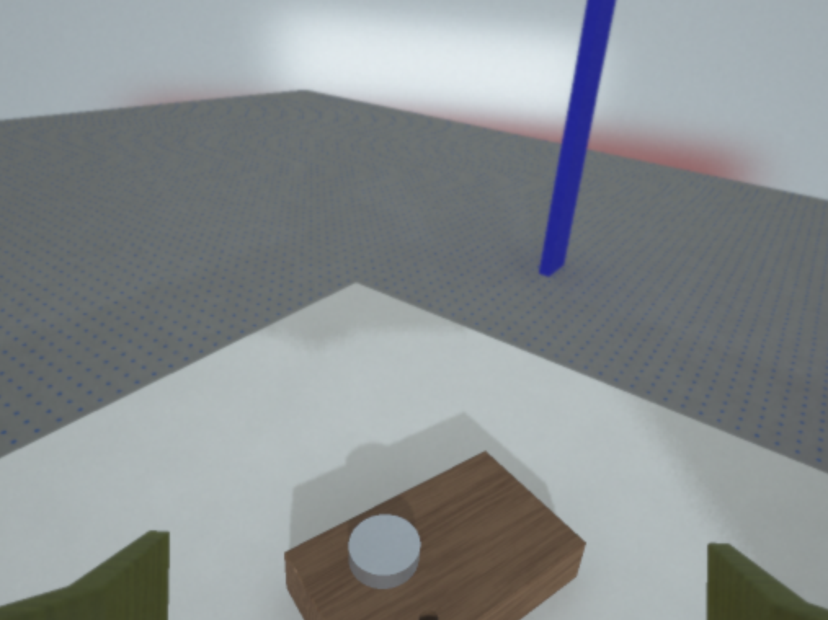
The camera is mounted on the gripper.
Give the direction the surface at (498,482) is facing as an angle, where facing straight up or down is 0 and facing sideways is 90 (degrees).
0°
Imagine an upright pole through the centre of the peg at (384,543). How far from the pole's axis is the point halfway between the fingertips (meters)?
0.079 meters
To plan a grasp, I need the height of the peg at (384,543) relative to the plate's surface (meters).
0.008 meters
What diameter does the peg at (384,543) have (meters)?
0.027 meters
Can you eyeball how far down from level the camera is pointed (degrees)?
29°
